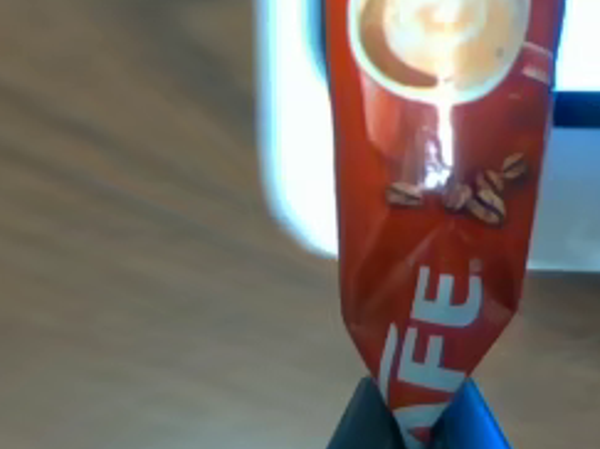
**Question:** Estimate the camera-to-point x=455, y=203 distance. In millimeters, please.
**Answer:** Roughly 73 mm.

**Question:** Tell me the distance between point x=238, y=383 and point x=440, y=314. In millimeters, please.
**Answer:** About 135 mm.

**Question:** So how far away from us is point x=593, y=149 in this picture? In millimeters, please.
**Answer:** Approximately 124 mm.

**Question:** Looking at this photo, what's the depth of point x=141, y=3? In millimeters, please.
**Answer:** Maybe 218 mm.

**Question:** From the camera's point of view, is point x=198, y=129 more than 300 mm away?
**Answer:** No.

